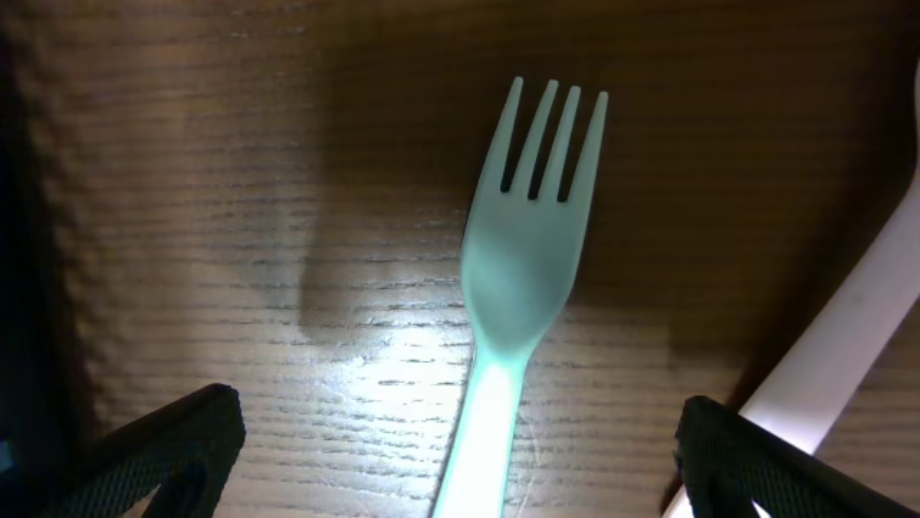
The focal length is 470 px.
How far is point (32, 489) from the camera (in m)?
0.06
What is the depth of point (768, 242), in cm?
10.3
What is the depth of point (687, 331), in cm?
11.1
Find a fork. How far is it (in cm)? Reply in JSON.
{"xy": [525, 232], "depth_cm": 10.3}
